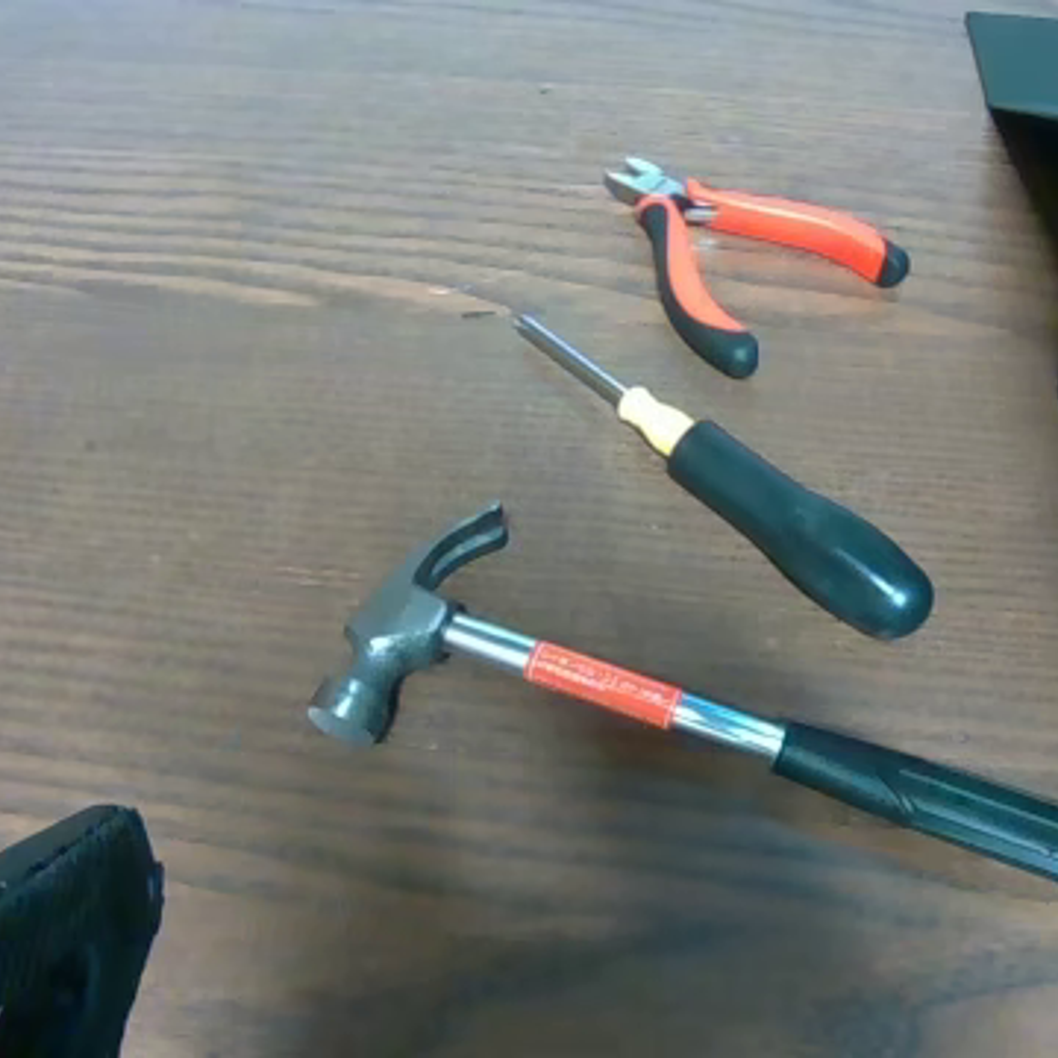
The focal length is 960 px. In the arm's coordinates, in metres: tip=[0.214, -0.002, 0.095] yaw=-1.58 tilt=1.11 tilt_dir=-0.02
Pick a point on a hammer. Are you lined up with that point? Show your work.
Hammer: at (412, 627)
Spot straight below the gripper: (600, 1049)
Gap right in the image ~ -0.045 m
Gap up in the image ~ 0.084 m
Image right, in the arm's axes = (cos(yaw), sin(yaw)) = (cos(-1.58), sin(-1.58)) = (-0.009, -1.000)
Image up, in the arm's axes = (-sin(yaw), cos(yaw)) = (1.000, -0.009)
Move = gap right * image right + gap up * image up = -0.045 * (-0.009, -1.000) + 0.084 * (1.000, -0.009) = (0.084, 0.044) m
Goal = tip + move = (0.214, -0.002) + (0.084, 0.044) = (0.298, 0.042) m
Distance to move = sqrt(0.084**2 + 0.044**2) = 0.095 m
Lined up (within 0.02 m)? 0.095 >= 0.02, so no
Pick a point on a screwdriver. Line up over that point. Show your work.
Screwdriver: at (847, 568)
Spot straight below the gripper: (600, 1049)
Gap right in the image ~ 0.056 m
Gap up in the image ~ 0.101 m
Image right, in the arm's axes = (cos(yaw), sin(yaw)) = (cos(-1.58), sin(-1.58)) = (-0.009, -1.000)
Image up, in the arm's axes = (-sin(yaw), cos(yaw)) = (1.000, -0.009)
Move = gap right * image right + gap up * image up = 0.056 * (-0.009, -1.000) + 0.101 * (1.000, -0.009) = (0.100, -0.057) m
Goal = tip + move = (0.214, -0.002) + (0.100, -0.057) = (0.314, -0.059) m
Distance to move = sqrt(0.100**2 + (-0.057)**2) = 0.115 m
Lined up before moving (within 0.02 m)? 0.115 >= 0.02, so no
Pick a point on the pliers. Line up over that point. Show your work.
Pliers: at (680, 204)
Spot straight below the gripper: (600, 1049)
Gap right in the image ~ 0.021 m
Gap up in the image ~ 0.253 m
Image right, in the arm's axes = (cos(yaw), sin(yaw)) = (cos(-1.58), sin(-1.58)) = (-0.009, -1.000)
Image up, in the arm's axes = (-sin(yaw), cos(yaw)) = (1.000, -0.009)
Move = gap right * image right + gap up * image up = 0.021 * (-0.009, -1.000) + 0.253 * (1.000, -0.009) = (0.253, -0.023) m
Goal = tip + move = (0.214, -0.002) + (0.253, -0.023) = (0.467, -0.025) m
Distance to move = sqrt(0.253**2 + (-0.023)**2) = 0.254 m
Lined up before moving (within 0.02 m)? 0.254 >= 0.02, so no
